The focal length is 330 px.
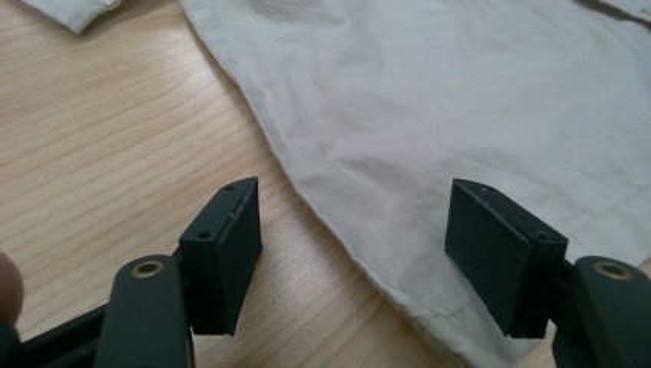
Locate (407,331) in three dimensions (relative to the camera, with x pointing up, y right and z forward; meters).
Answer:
(-0.039, 0.022, 0.088)

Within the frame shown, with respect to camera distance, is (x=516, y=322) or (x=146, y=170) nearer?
(x=516, y=322)

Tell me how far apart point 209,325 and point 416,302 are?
1.95 inches

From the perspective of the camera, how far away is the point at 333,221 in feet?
0.36

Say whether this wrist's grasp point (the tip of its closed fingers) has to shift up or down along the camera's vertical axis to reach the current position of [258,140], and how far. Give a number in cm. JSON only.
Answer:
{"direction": "up", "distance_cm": 2.4}

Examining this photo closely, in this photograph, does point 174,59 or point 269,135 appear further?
point 174,59

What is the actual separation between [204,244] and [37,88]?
13.6 cm

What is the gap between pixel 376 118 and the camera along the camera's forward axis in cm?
12.9

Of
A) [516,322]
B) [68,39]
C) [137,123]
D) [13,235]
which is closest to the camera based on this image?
[516,322]

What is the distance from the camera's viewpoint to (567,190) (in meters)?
0.12

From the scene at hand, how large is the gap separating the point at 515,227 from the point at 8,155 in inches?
6.57

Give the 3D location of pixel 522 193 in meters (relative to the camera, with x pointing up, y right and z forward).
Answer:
(-0.003, 0.064, 0.107)

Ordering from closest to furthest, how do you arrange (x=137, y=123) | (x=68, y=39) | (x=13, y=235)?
(x=13, y=235), (x=137, y=123), (x=68, y=39)

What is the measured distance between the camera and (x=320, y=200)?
113 millimetres

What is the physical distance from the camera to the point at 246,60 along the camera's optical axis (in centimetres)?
14.8

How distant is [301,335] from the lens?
9.3 cm

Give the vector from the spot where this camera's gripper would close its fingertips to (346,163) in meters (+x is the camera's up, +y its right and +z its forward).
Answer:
(0.015, -0.002, 0.006)

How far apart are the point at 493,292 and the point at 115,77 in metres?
0.16

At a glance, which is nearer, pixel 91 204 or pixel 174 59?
pixel 91 204

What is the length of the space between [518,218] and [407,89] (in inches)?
3.31

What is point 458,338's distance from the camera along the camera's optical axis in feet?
0.26

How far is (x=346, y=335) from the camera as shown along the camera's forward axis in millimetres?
93

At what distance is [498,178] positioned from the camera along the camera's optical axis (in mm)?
106

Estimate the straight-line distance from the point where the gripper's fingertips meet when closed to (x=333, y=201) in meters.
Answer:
0.007

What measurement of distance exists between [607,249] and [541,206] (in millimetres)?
21

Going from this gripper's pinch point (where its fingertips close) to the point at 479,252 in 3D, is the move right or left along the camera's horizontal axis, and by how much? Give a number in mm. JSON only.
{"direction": "right", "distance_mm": 27}

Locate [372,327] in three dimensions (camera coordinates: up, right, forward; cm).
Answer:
(-4.0, 1.3, 9.4)
